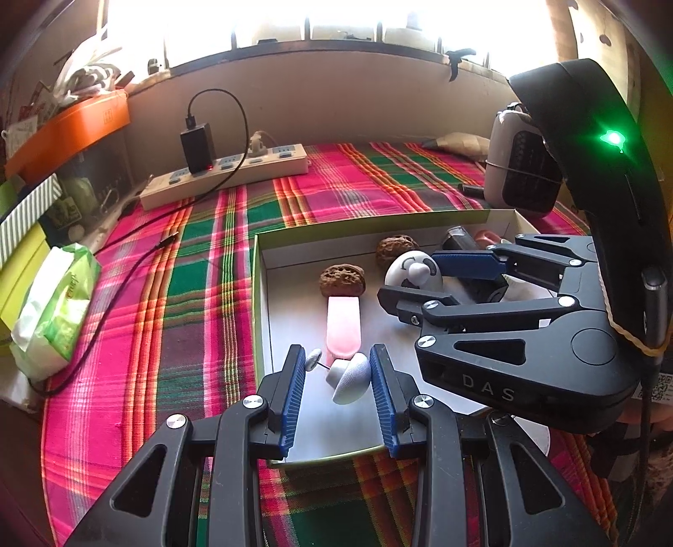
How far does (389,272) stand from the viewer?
0.539 ft

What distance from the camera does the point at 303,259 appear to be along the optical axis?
0.632ft

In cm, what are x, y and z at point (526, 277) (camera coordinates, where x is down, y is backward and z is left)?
(-0.6, -12.5, -11.4)

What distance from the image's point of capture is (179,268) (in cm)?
20.4

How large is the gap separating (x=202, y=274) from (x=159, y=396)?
109mm

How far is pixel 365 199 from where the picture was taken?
0.902ft

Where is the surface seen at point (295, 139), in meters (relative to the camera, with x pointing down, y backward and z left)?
(-0.287, -0.444, 0.080)

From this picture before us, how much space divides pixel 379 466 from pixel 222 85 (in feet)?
1.86

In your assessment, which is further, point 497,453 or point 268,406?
point 268,406

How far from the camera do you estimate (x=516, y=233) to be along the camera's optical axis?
206 mm

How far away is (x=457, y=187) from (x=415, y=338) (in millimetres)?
265

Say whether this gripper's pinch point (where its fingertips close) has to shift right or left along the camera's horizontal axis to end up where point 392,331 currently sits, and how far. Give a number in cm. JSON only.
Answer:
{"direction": "right", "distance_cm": 3.6}

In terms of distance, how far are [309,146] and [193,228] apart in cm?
27.9

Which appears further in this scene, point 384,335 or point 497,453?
point 384,335

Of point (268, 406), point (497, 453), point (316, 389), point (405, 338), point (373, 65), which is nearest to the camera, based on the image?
point (497, 453)

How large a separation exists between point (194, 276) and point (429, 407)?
200 millimetres

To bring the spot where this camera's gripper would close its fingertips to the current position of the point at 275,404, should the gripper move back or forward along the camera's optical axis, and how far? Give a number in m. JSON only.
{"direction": "back", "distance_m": 0.053}

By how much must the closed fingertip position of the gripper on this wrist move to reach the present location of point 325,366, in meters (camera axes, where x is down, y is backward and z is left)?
(0.009, -0.007, 0.006)

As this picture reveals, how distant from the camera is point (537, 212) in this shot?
0.25m

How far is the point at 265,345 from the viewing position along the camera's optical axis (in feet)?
0.44

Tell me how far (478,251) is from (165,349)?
0.22 metres

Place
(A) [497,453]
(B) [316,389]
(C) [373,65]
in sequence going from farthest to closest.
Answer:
(C) [373,65] → (B) [316,389] → (A) [497,453]

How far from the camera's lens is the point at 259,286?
0.16 metres

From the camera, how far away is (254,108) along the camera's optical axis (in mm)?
386

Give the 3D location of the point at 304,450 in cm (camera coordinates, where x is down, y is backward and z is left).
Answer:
(8.2, -11.0, 1.6)

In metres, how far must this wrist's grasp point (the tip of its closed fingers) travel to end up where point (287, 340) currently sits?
0.04

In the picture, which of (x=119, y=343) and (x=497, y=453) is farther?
(x=119, y=343)
